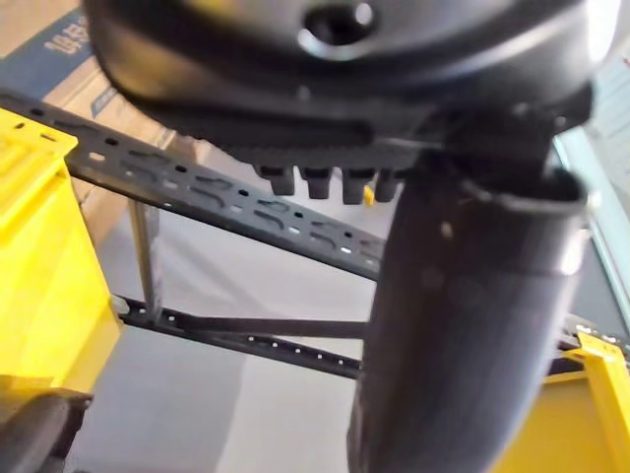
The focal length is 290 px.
[request] Which one's further back, the point at 69,138 or the point at 488,443? Tell me briefly.
[reply] the point at 69,138
[request] Checking: how far is the point at 121,167 from my camera right now? In cm, please. Tell me briefly.
[reply] About 24.1 centimetres.
[request] Answer this for the image: the point at 42,118 closer to the camera than the point at 356,453? Answer yes or no.
[reply] no
[request] distance camera the point at 482,415
In cm, please. Tell me briefly.
[reply] Maybe 5.8 centimetres.
[request] How far would I have to move to get from the point at 121,167 to the point at 69,138 in a straight line? In cm, please. Answer in a sentence.
[reply] It comes to 4.0 centimetres.
